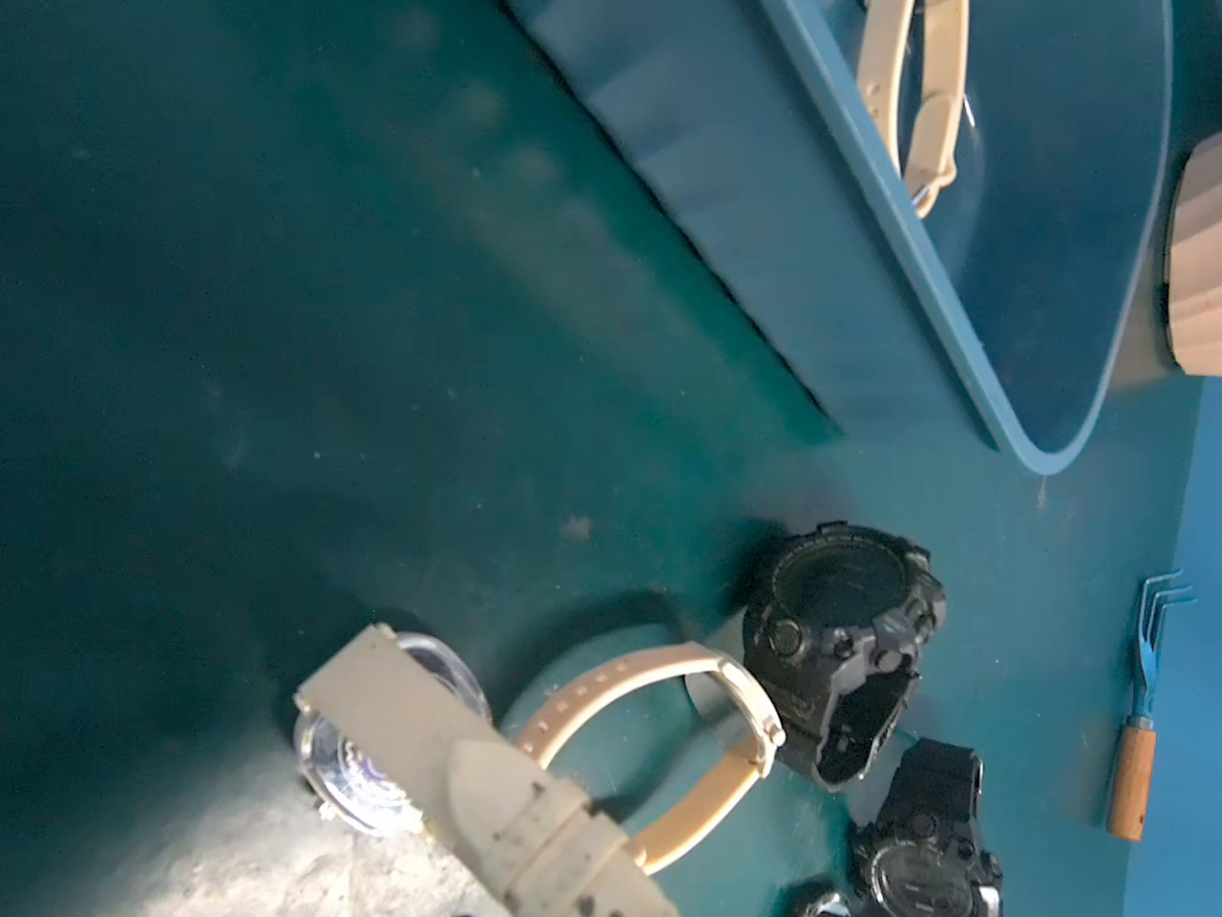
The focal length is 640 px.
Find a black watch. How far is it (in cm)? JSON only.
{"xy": [848, 603], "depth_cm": 17.4}
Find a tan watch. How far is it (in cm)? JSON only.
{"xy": [663, 842], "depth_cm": 16.8}
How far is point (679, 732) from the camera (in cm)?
18.6
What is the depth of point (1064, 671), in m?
0.404
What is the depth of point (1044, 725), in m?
0.389
